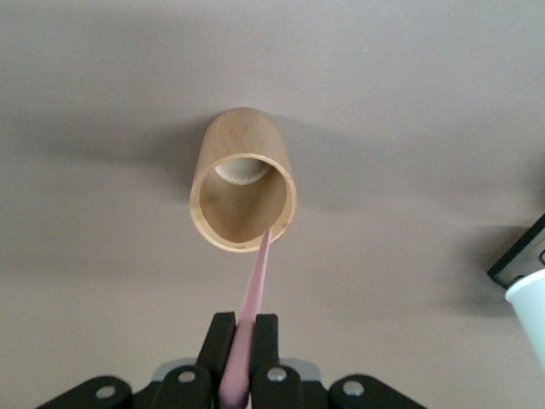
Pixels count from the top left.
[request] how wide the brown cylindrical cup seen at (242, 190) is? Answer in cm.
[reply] Maybe 7.3 centimetres.
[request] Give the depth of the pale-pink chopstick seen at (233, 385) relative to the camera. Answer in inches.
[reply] It's 4.8 inches away.
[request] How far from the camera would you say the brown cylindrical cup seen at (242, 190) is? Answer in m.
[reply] It's about 0.437 metres away.
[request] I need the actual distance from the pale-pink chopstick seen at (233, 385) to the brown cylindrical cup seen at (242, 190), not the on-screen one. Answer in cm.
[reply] I'd say 31.8 centimetres.
